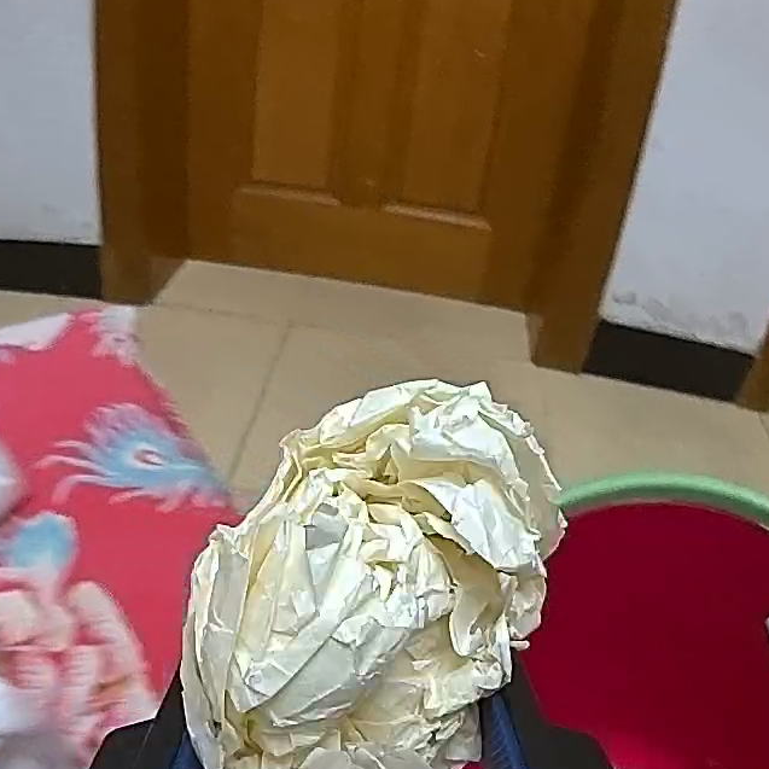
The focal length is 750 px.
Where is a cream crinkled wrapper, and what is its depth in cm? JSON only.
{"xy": [372, 596], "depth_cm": 9.4}
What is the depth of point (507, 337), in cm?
150.6
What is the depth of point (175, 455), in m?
0.323
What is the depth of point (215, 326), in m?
1.433
